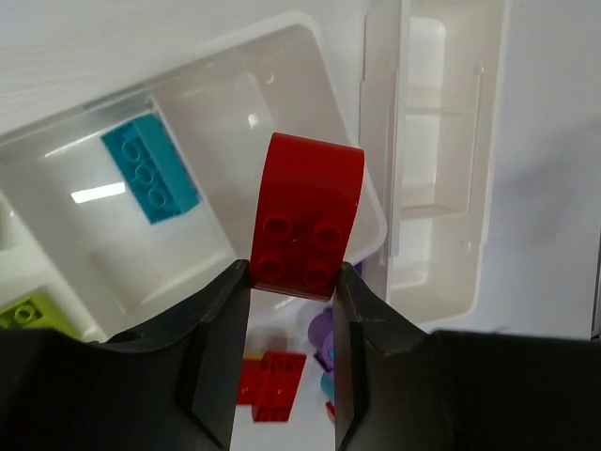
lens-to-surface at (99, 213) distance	24.9 centimeters
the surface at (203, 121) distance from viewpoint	26.2 centimeters
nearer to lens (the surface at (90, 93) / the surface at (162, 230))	the surface at (90, 93)
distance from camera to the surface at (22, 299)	23.2 centimeters
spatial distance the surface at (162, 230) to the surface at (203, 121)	8.4 centimeters
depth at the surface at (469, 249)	32.5 centimeters
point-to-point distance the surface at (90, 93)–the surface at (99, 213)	11.1 centimeters
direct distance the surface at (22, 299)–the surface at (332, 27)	29.1 centimeters
